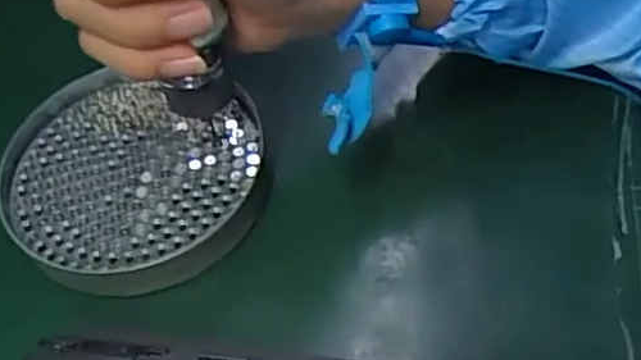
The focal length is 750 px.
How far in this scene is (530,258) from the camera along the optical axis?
30.6 cm

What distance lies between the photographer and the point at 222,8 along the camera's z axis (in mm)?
263

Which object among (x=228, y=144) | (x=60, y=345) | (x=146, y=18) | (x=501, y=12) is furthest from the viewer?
(x=228, y=144)

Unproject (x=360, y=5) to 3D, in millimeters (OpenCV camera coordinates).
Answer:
(15, -65, 276)

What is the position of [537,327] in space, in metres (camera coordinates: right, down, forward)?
(0.082, 0.056, 0.282)

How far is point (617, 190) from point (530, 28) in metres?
0.078

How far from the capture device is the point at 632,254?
0.297 metres

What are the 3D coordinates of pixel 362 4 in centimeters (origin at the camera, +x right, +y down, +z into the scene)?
(1.5, -6.5, 27.5)

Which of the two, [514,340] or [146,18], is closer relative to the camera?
[146,18]

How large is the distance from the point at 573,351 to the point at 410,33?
13.2 centimetres

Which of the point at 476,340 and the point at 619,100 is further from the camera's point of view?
the point at 619,100

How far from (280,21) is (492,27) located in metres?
0.095

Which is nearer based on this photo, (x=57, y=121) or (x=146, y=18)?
(x=146, y=18)

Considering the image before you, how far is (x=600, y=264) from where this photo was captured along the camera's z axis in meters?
0.298

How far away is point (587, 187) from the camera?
32.3cm

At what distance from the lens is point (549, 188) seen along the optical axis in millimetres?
329

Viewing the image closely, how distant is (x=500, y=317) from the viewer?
0.943 ft

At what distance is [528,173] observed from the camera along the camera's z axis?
33.7 centimetres

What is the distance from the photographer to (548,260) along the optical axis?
30.5cm

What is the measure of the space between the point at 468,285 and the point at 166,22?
0.517 ft

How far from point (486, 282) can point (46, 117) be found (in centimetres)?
21.3

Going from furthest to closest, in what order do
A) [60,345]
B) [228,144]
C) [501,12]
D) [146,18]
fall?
[228,144] → [501,12] → [60,345] → [146,18]

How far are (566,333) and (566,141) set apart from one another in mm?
99
